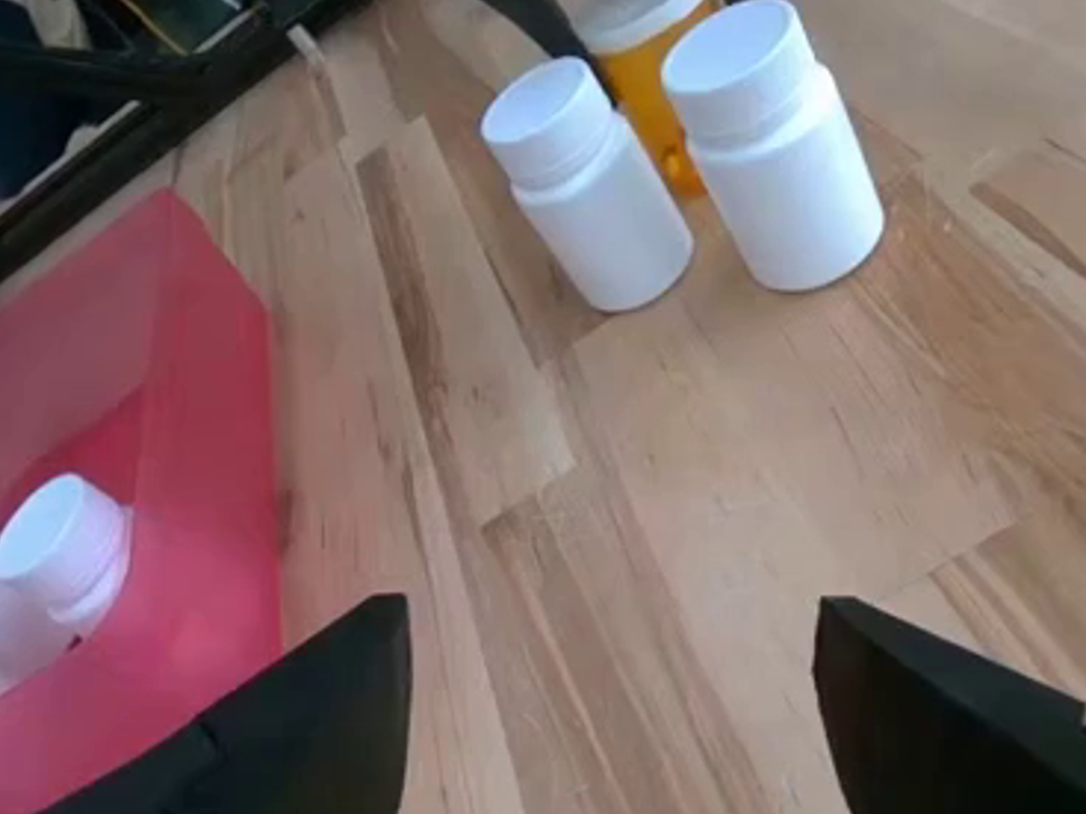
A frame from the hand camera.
**Question:** Of the orange-bodied bottle seen at (653, 4) and the white bottle seen at (751, 92), which sits deeper in the scene? Format: JSON
**Answer:** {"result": "orange-bodied bottle"}

**Question:** Please tell me how long the white bottle seen at (751, 92) is. Use cm. A rough figure will do. Format: JSON
**Answer:** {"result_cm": 8}

**Question:** In the real world, how wide is the white bottle seen at (751, 92)? Use cm. A rough figure will do. Format: JSON
**Answer:** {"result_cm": 4}

